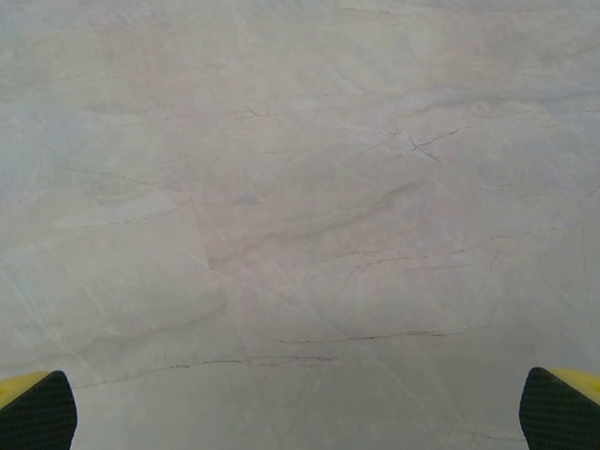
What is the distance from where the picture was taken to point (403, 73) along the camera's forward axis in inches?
9.91

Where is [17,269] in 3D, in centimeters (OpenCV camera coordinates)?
(-12.6, 2.0, 20.2)

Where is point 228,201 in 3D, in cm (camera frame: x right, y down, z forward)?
(-3.3, -1.1, 21.1)

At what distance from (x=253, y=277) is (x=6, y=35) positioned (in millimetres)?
298

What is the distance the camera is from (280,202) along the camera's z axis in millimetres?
207

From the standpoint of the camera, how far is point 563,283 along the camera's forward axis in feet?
0.552

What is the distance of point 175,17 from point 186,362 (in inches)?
9.95

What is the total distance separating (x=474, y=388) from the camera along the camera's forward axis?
150 mm

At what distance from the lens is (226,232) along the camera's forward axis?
0.201 metres

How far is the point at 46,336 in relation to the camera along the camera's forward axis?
0.590 feet

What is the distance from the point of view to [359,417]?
0.149 meters

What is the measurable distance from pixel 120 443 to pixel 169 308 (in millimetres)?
50

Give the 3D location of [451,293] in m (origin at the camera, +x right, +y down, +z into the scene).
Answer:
(0.056, 0.025, 0.171)

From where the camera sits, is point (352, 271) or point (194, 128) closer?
point (352, 271)

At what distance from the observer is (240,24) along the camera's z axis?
0.304m

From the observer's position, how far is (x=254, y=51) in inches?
11.11

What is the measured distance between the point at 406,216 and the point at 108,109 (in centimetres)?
18.3

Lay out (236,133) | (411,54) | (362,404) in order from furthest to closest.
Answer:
(411,54) > (236,133) > (362,404)

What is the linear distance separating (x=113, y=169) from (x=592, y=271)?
0.217 metres

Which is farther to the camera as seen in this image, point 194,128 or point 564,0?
point 564,0

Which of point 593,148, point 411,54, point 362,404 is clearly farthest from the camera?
point 411,54

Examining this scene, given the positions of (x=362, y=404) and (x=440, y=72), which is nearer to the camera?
(x=362, y=404)

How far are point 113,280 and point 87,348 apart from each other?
3.0 cm
